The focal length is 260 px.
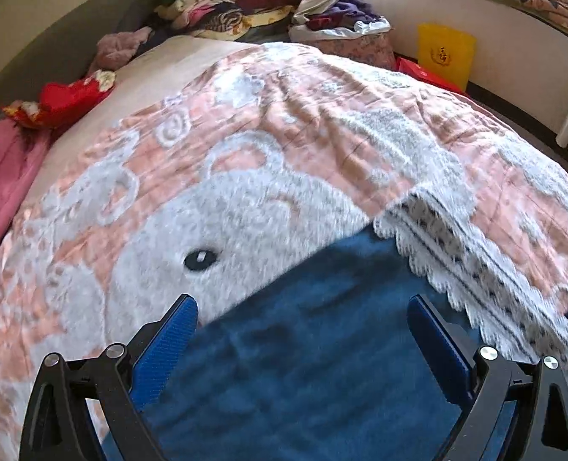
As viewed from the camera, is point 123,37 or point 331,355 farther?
point 123,37

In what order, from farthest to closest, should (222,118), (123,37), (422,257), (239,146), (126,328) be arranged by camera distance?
1. (123,37)
2. (222,118)
3. (239,146)
4. (126,328)
5. (422,257)

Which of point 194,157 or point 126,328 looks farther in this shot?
point 194,157

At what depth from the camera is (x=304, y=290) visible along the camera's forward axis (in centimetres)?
16.3

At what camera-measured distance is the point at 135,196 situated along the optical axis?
0.916 ft

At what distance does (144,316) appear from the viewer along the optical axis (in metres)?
0.190

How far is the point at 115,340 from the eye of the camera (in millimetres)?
181

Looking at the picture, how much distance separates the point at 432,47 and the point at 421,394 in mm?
1520

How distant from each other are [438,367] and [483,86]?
1.565m

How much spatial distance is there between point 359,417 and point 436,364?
0.271 feet

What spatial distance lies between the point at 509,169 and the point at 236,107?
0.372 meters

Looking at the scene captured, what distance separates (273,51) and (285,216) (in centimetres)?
47.0

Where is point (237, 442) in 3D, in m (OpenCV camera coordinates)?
(-0.031, 0.131, 0.120)

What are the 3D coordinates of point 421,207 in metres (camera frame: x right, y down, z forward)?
(0.098, -0.016, 0.168)

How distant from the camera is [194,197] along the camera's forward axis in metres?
0.258

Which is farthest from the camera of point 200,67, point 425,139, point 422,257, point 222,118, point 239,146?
point 200,67

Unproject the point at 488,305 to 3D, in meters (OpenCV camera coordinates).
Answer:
(0.141, 0.053, 0.134)

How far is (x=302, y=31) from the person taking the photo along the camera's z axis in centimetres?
107.3

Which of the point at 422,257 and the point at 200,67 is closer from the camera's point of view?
the point at 422,257

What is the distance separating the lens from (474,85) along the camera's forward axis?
96.7 cm

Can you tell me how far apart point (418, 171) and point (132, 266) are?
0.288 meters

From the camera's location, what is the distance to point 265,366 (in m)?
0.144

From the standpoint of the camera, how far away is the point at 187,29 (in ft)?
3.542
